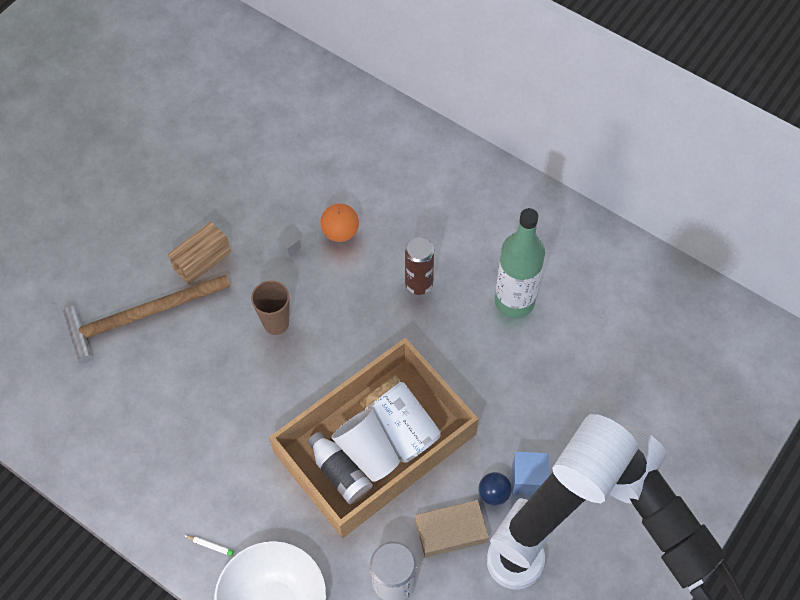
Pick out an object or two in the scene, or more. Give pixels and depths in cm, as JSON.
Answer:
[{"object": "block", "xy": [199, 252], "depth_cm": 215.4}, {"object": "ball", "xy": [495, 488], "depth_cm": 193.6}]

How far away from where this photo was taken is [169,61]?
243.7 cm

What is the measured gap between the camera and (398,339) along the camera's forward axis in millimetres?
2129

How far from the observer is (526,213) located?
1.90 m

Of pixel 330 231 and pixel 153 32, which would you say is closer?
pixel 330 231

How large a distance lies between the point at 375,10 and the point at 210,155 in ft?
1.45

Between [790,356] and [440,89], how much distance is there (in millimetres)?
845

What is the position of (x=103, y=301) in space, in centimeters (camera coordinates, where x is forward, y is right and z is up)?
(217.2, -56.0, -0.3)

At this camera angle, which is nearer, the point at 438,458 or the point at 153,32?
the point at 438,458

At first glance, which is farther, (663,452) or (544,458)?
(544,458)

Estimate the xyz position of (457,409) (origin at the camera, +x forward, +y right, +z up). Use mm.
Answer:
(2016, 101, -192)

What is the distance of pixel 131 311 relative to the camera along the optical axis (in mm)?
2133

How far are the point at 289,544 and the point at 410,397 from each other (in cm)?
31.7

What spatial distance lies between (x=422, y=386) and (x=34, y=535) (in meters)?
1.29

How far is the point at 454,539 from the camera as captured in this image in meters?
1.92

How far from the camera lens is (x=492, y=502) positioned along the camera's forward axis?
194.5 cm

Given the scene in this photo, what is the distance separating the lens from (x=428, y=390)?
81.80 inches

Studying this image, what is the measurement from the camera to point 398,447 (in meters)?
1.95
